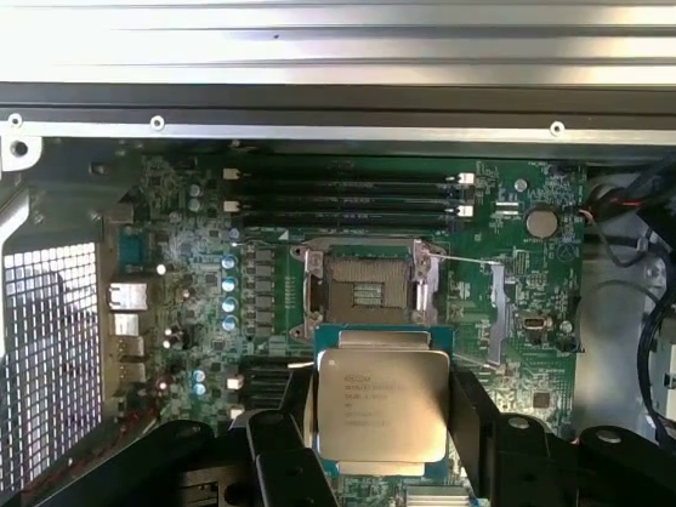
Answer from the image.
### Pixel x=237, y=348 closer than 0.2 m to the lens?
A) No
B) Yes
A

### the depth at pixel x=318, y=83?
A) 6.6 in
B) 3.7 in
A

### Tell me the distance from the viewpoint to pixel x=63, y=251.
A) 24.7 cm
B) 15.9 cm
A

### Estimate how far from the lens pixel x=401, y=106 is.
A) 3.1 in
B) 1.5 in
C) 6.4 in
C

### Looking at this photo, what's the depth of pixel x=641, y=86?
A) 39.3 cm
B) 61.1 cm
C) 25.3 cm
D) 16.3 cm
D

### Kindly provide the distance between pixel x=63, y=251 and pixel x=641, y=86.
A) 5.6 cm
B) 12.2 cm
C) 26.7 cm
C

